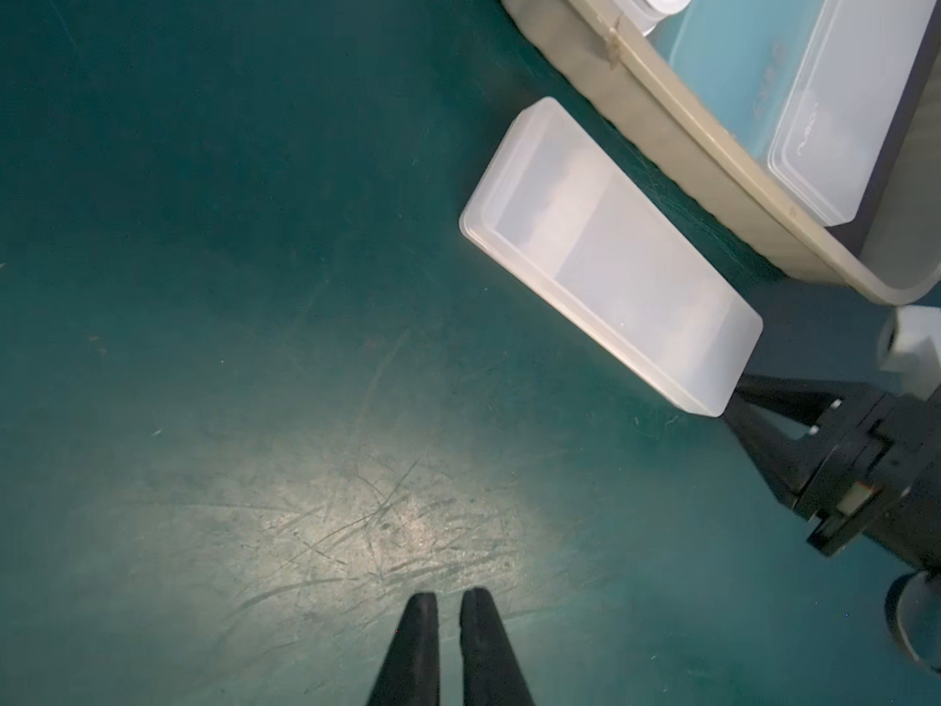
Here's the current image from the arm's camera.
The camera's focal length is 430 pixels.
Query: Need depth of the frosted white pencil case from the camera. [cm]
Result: around 22.9 cm
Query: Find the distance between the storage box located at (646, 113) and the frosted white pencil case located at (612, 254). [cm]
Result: around 6.4 cm
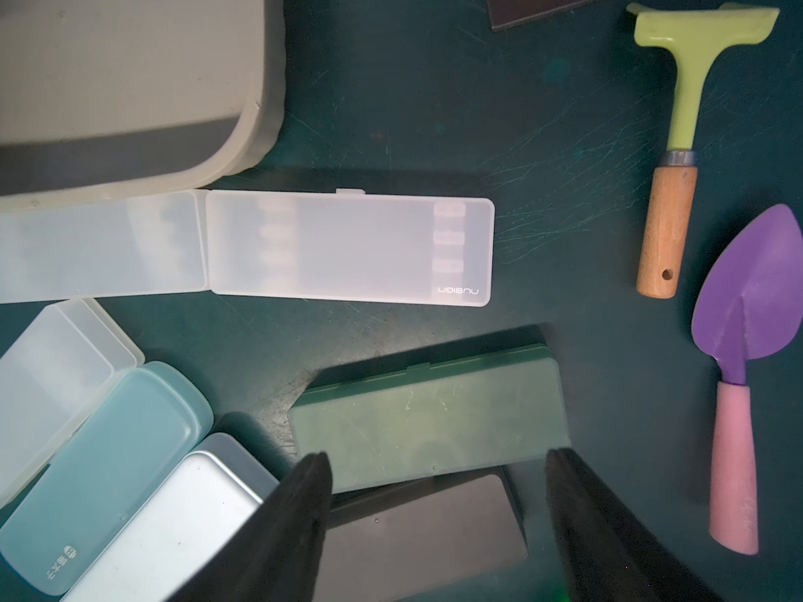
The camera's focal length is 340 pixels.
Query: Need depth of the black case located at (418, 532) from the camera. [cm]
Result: around 25.4 cm
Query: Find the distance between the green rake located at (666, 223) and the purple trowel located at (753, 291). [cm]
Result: around 8.6 cm
